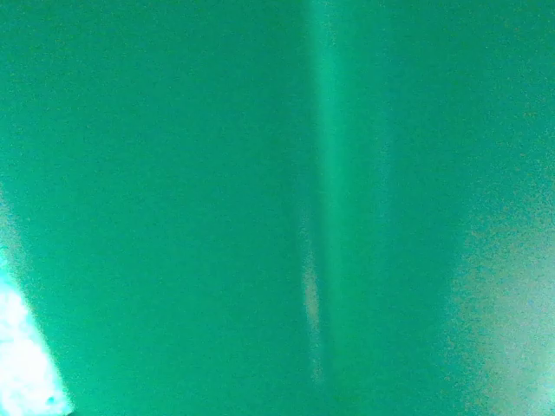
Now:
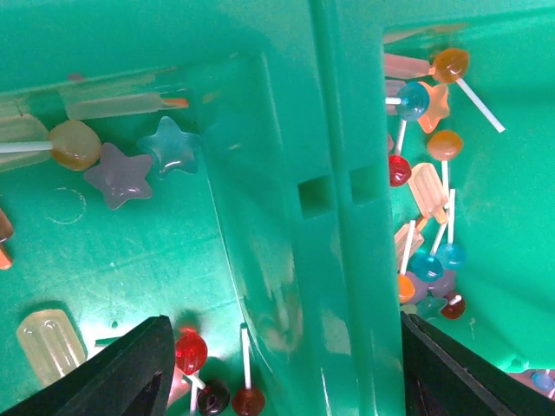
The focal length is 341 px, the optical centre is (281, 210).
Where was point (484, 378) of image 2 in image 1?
on the gripper
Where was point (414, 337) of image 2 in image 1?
on the gripper
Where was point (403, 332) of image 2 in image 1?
on the gripper
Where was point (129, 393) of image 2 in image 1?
on the gripper
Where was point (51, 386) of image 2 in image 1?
on the gripper
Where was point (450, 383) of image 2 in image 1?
on the gripper
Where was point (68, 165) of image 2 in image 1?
out of view
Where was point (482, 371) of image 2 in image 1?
on the gripper
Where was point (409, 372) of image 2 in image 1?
on the gripper
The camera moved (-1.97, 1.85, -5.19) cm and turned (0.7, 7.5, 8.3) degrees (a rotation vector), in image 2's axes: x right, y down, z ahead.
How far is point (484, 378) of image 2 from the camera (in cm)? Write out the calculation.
Same point in image 1: it moves with the camera, so can't triangulate
Depth by eye ≈ 5.8 cm
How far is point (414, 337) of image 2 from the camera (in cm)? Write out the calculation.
Same point in image 1: it moves with the camera, so can't triangulate
Depth by eye ≈ 7.8 cm
